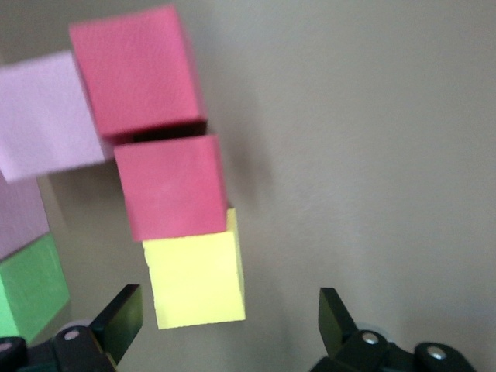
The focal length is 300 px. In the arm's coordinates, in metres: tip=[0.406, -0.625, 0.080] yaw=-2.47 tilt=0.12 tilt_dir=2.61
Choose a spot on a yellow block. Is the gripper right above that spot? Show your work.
Yellow block: pixel (195, 274)
Where the gripper would land: (232, 277)
Gap right in the image: about -0.024 m
Gap up in the image: about 0.004 m
Image right, in the arm's axes = (cos(yaw), sin(yaw)) = (cos(-2.47), sin(-2.47)) = (-0.783, -0.622)
Image up, in the arm's axes = (-sin(yaw), cos(yaw)) = (0.622, -0.783)
Move = gap right * image right + gap up * image up = -0.024 * (-0.783, -0.622) + 0.004 * (0.622, -0.783) = (0.021, 0.012) m
Target = tip + move = (0.406, -0.625) + (0.021, 0.012) = (0.427, -0.613) m
Distance to move = sqrt(0.021^2 + 0.012^2) = 0.024 m
Lined up (within 0.02 m)? 0.024 >= 0.02, so no
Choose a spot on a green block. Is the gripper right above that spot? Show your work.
Green block: pixel (31, 283)
Where the gripper would land: (232, 277)
Gap right in the image: about -0.145 m
Gap up in the image: about -0.012 m
Image right, in the arm's axes = (cos(yaw), sin(yaw)) = (cos(-2.47), sin(-2.47)) = (-0.783, -0.622)
Image up, in the arm's axes = (-sin(yaw), cos(yaw)) = (0.622, -0.783)
Move = gap right * image right + gap up * image up = -0.145 * (-0.783, -0.622) + (-0.012) * (0.622, -0.783) = (0.106, 0.100) m
Target = tip + move = (0.406, -0.625) + (0.106, 0.100) = (0.512, -0.525) m
Distance to move = sqrt(0.106^2 + 0.100^2) = 0.146 m
Lined up (within 0.02 m)? 0.146 >= 0.02, so no
